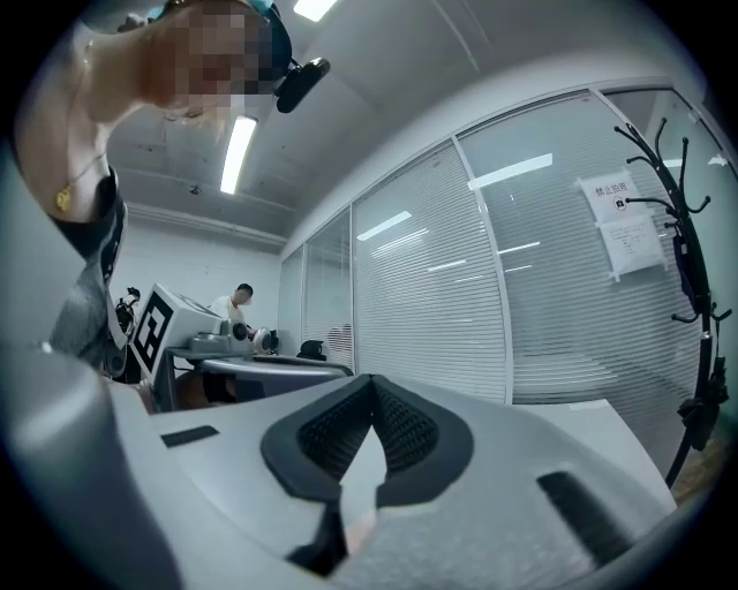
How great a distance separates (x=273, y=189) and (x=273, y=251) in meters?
1.15

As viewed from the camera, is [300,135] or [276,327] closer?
[300,135]

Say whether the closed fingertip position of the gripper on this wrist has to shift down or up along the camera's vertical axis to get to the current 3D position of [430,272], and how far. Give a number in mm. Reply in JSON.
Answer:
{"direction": "up", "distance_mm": 148}

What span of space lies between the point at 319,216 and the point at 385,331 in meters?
1.67

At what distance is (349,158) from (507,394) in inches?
96.17

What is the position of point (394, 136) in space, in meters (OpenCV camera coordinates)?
(0.207, -1.372, 1.252)

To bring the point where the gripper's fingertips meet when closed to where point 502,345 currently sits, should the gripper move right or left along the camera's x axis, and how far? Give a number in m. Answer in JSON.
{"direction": "right", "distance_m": 0.601}

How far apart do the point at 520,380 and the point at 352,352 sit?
1.13m

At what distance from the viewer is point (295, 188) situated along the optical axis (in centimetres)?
262.8

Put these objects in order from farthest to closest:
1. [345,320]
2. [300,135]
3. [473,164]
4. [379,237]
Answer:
[300,135]
[345,320]
[379,237]
[473,164]

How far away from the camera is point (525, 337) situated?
0.59 metres

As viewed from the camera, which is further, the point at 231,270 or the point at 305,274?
the point at 231,270

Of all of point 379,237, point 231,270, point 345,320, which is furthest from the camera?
point 231,270

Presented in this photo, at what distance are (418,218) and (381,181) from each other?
55.1 centimetres

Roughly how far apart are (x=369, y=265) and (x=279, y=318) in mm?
2239

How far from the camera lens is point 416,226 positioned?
3.499ft

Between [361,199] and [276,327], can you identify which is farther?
[276,327]

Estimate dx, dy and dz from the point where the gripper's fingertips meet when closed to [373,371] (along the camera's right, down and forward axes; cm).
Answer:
(1.5, 55.1, 108.4)

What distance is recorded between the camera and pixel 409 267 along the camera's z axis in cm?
107.6

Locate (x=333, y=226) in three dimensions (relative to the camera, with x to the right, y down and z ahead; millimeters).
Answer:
(-418, -687, 1815)

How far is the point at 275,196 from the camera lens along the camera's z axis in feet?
8.96

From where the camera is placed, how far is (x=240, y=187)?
2.35 meters

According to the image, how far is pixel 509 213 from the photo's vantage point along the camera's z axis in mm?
679

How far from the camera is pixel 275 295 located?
2.87m

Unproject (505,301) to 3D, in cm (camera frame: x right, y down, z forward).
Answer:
(59.6, 5.6, 66.0)

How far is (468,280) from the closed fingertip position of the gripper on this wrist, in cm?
86.9

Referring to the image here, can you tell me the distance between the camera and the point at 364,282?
4.445 ft
